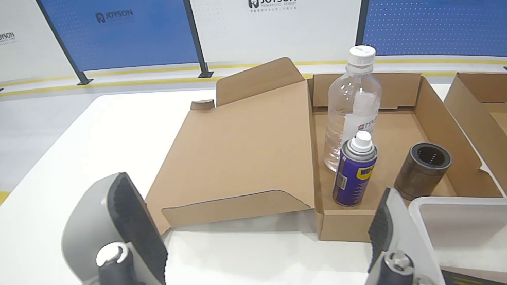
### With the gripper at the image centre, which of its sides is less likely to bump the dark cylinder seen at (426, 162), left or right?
Left

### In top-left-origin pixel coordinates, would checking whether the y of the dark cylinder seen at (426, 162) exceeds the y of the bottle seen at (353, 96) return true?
Yes

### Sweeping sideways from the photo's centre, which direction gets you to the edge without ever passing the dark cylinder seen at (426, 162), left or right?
Left

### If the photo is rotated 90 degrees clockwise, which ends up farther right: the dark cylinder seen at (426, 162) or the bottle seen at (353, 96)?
The bottle

